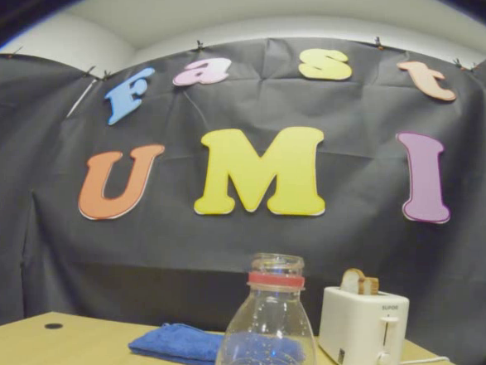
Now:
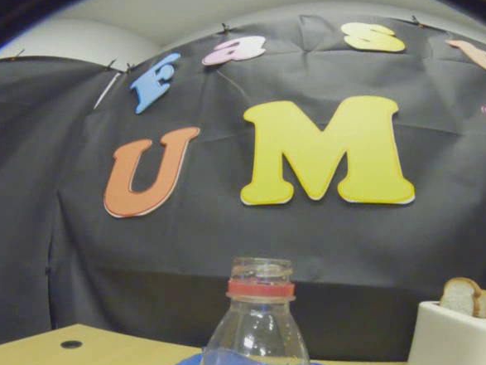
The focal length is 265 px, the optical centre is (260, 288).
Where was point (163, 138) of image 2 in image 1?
[132, 152]
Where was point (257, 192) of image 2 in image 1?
[206, 204]
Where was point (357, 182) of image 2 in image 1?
[282, 199]
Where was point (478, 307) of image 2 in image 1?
[363, 288]
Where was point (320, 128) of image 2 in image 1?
[259, 154]
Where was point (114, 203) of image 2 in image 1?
[88, 207]
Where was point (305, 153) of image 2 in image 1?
[245, 174]
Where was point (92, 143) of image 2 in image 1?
[67, 149]
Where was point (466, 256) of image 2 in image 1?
[363, 254]
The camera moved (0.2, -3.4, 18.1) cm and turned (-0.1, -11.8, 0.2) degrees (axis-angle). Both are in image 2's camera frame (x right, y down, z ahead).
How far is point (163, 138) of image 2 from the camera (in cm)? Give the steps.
In image 1: (132, 152)
Lens distortion: too large to triangulate
Depth by eye ≈ 65.2 cm
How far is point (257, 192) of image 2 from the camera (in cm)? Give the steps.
In image 1: (206, 204)
Lens distortion: too large to triangulate
Depth by eye ≈ 53.9 cm
